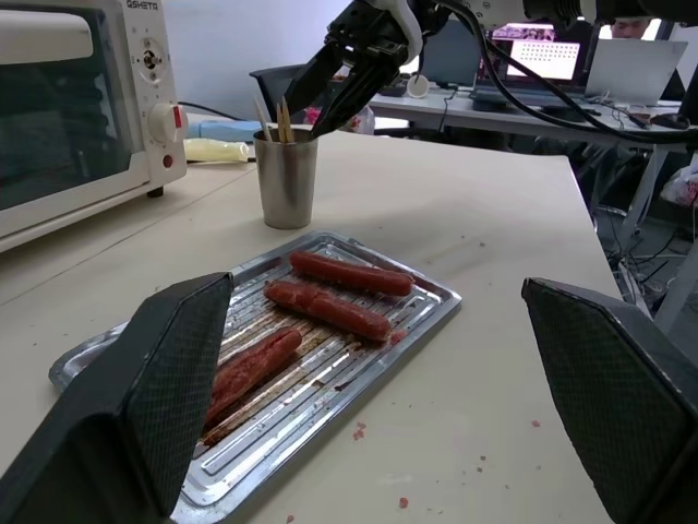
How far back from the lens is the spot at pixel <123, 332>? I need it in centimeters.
about 6.9 centimeters
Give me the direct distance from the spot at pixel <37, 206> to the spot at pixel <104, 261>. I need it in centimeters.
about 6.8 centimeters
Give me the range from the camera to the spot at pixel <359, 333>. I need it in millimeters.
about 284 millimeters
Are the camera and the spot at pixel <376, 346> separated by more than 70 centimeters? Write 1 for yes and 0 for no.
0
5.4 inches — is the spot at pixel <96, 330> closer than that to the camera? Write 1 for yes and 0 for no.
0
